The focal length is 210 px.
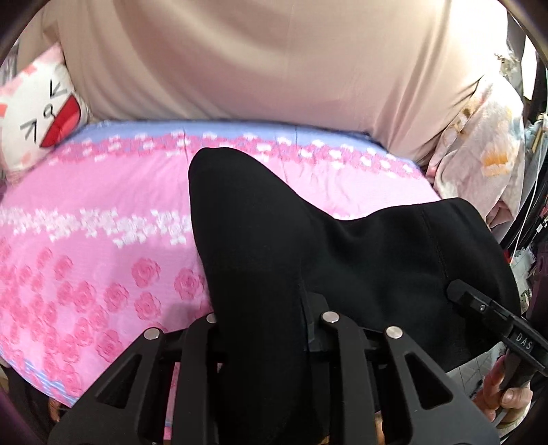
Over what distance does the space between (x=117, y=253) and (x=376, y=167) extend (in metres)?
0.62

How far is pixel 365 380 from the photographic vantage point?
0.144 ft

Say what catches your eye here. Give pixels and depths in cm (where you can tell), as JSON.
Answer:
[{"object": "bed", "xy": [103, 212], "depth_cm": 25.1}, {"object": "black pants", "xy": [308, 246]}]

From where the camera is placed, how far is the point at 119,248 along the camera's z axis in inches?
8.67

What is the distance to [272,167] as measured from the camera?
0.42 m

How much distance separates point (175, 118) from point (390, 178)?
634mm

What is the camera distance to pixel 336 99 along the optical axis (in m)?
0.46

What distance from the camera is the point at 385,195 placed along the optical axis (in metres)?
0.44

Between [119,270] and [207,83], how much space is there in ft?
1.47

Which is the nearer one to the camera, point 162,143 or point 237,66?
point 237,66

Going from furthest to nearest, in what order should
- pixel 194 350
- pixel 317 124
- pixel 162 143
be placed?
pixel 317 124, pixel 162 143, pixel 194 350

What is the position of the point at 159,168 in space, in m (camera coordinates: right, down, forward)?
(-0.216, -0.104, 0.353)

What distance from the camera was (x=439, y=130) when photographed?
20.30 inches

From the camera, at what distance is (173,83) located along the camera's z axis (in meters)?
0.40

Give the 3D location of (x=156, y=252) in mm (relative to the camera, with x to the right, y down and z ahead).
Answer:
(-144, 36, 231)

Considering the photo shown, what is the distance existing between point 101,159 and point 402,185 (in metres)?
0.77

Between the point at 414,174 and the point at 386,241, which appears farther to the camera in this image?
the point at 414,174

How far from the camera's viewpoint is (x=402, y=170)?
569 millimetres
